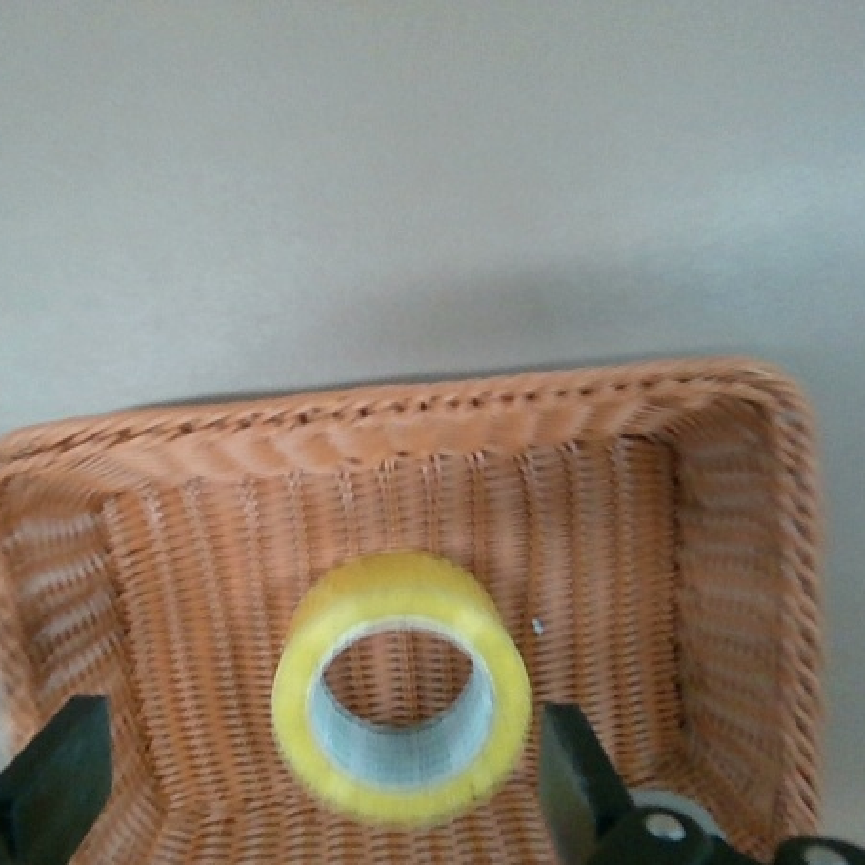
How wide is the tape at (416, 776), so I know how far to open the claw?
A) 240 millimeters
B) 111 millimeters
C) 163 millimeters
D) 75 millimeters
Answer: B) 111 millimeters
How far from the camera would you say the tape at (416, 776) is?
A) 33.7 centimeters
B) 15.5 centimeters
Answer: A) 33.7 centimeters
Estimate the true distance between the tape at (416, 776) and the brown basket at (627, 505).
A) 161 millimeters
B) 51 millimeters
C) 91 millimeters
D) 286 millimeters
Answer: A) 161 millimeters
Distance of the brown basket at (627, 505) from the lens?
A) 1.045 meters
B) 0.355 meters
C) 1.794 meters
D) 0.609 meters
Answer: B) 0.355 meters
